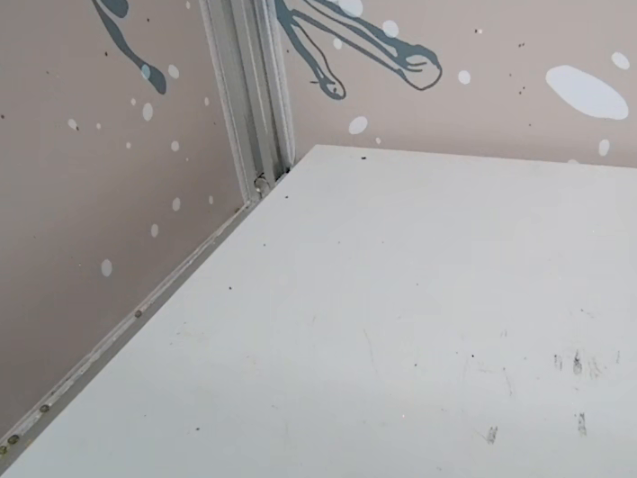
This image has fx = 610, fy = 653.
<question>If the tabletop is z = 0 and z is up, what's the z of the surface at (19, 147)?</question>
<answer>8.3 centimeters</answer>
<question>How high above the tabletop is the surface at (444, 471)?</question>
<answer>0.0 centimeters</answer>
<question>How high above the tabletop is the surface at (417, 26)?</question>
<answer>8.9 centimeters</answer>
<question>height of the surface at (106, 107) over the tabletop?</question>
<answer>8.0 centimeters</answer>
